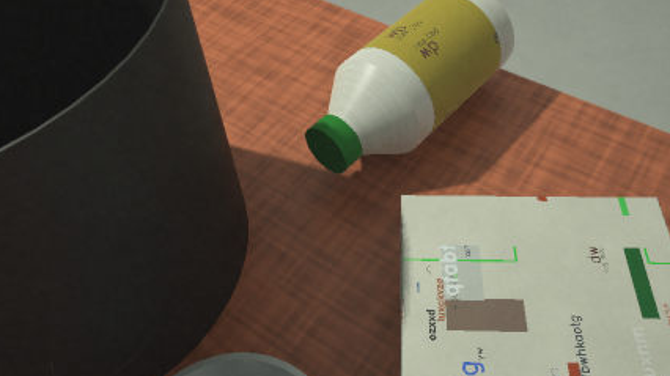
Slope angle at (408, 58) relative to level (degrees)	17 degrees
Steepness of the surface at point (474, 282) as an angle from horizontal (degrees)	0 degrees
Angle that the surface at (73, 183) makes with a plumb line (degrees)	0 degrees
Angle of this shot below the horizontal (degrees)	51 degrees
